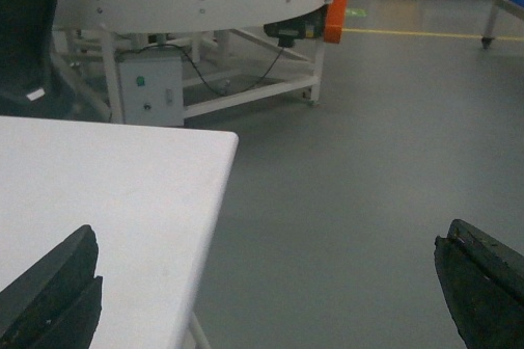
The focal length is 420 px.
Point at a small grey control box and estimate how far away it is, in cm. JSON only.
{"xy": [150, 73], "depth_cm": 172.7}
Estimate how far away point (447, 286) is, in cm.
10.4
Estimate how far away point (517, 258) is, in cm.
9.1
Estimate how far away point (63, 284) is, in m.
0.085
